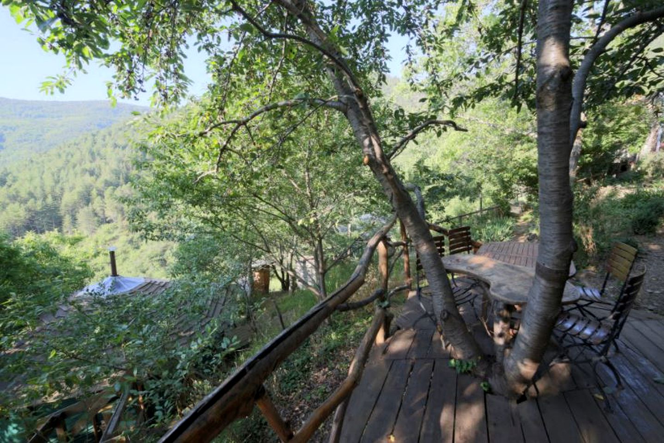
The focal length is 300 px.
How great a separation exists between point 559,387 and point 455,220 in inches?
431

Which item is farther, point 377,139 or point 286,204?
point 286,204

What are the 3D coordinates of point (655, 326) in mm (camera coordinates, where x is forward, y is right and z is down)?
(2816, 3062, 997)

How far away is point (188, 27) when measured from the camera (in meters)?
2.68

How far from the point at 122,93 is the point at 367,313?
15.6 ft

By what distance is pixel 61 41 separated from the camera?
170cm

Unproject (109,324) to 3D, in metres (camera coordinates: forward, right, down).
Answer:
(3.29, -2.45, 1.14)

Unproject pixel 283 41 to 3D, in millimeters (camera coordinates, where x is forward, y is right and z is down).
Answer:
(2617, -424, -1584)

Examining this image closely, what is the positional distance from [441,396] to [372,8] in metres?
3.61

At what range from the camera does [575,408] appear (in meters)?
1.87

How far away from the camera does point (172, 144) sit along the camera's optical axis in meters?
3.21

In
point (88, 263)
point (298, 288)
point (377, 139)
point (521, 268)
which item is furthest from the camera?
point (88, 263)

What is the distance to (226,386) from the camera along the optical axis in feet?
2.56

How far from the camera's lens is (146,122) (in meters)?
3.59

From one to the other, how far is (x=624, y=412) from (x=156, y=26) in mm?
4413

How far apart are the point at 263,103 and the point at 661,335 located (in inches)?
175

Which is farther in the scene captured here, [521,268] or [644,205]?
[644,205]

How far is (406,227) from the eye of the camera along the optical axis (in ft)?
7.24

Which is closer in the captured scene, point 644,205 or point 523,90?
point 523,90

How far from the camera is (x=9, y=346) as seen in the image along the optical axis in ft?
9.22

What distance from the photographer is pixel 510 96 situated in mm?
3051

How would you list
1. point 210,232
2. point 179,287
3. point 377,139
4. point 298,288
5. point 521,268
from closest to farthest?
point 377,139 → point 521,268 → point 179,287 → point 210,232 → point 298,288

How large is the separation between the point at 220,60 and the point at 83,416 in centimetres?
424
